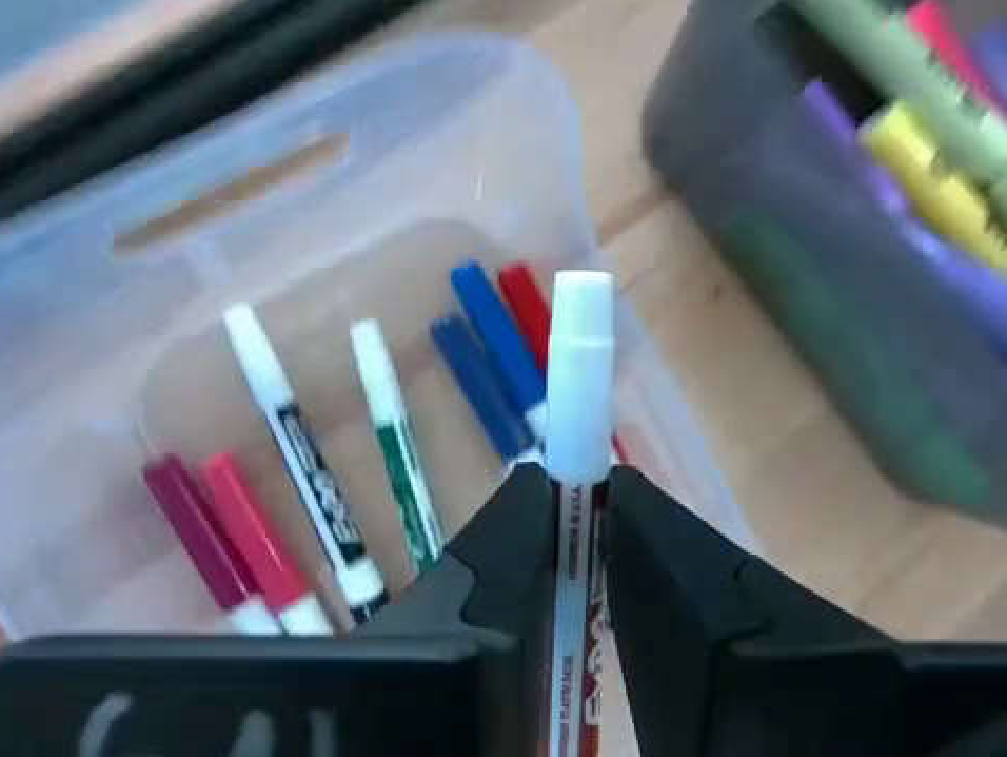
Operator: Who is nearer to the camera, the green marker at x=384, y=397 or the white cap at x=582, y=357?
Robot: the white cap
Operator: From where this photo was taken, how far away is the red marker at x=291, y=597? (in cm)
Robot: 18.5 cm
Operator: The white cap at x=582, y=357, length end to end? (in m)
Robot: 0.030 m
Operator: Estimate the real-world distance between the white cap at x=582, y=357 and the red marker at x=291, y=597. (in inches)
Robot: 5.1 in
